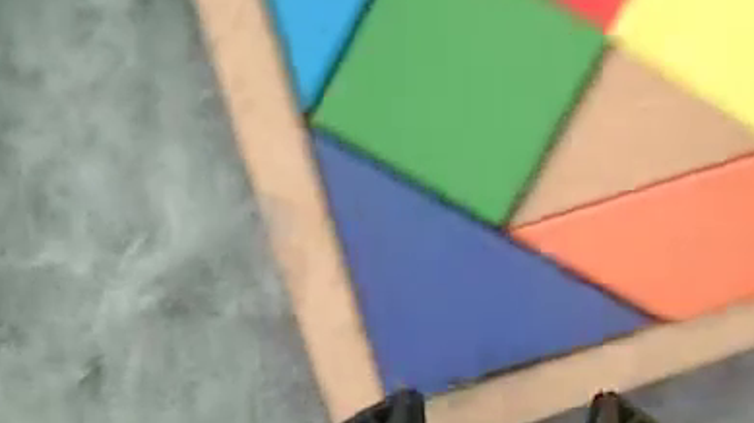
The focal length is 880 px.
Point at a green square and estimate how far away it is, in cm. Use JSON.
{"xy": [464, 70], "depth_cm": 14.4}
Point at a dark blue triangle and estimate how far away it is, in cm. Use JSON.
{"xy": [464, 303], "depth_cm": 15.5}
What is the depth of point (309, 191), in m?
0.145
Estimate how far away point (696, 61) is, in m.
0.152
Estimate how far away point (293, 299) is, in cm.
14.8
